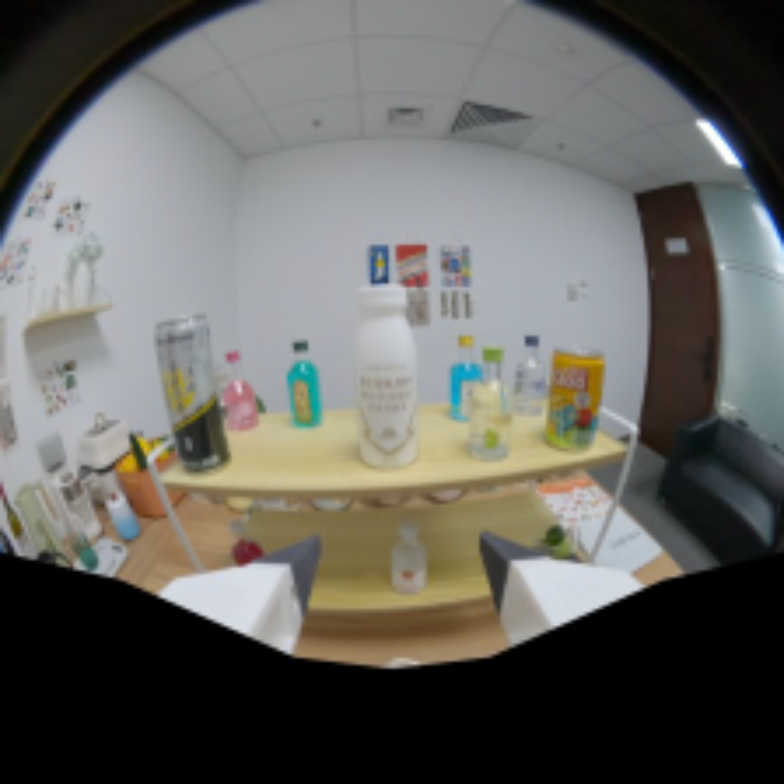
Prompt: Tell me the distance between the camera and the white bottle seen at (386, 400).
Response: About 237 mm.

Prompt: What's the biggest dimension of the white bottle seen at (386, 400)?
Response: About 147 mm.

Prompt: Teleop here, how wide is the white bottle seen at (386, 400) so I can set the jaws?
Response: About 44 mm.

